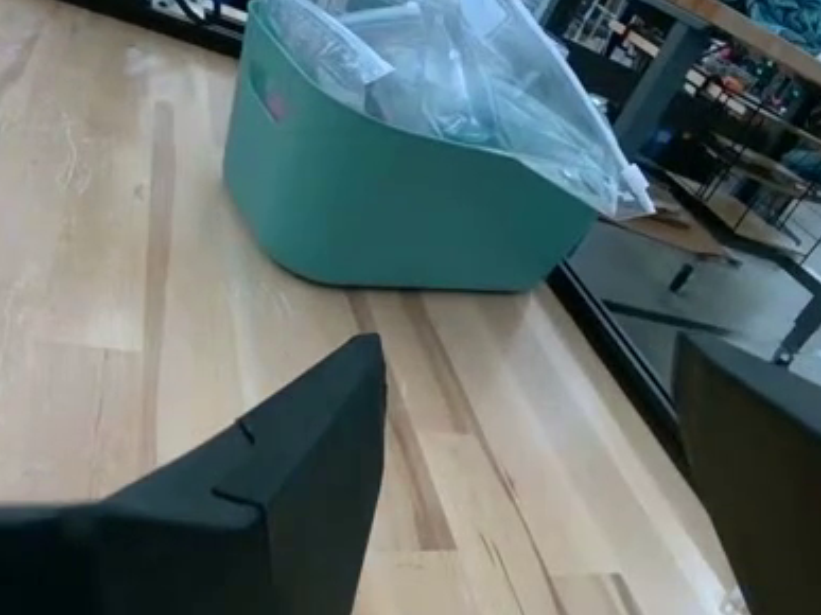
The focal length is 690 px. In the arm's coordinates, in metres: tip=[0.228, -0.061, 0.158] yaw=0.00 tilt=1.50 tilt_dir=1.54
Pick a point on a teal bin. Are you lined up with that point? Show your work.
Teal bin: pixel (380, 208)
Going straight down, the gripper lands: below the image
Error right in the image: about -0.013 m
Error up in the image: about 0.277 m
Image right, in the arm's axes = (cos(yaw), sin(yaw)) = (cos(0.00), sin(0.00)) = (1.000, 0.000)
Image up, in the arm's axes = (-sin(yaw), cos(yaw)) = (0.000, 1.000)
Move = error right * image right + error up * image up = -0.013 * (1.000, 0.000) + 0.277 * (0.000, 1.000) = (-0.013, 0.277) m
Goal = tip + move = (0.228, -0.061) + (-0.013, 0.277) = (0.215, 0.216) m
Length of the move = sqrt((-0.013)^2 + 0.277^2) = 0.277 m
Lined up (within 0.02 m)? 0.277 >= 0.02, so no
